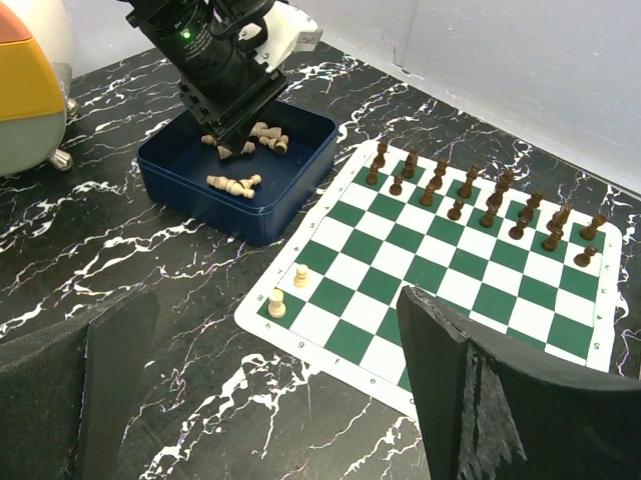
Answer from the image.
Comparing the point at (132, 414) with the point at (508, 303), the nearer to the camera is the point at (132, 414).
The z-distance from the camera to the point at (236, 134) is 49.3 cm.
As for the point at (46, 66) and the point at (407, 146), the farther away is the point at (407, 146).
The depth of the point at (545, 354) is 8.8 cm.
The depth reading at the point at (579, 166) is 60.6 cm.
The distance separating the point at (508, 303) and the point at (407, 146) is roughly 26.3 cm.
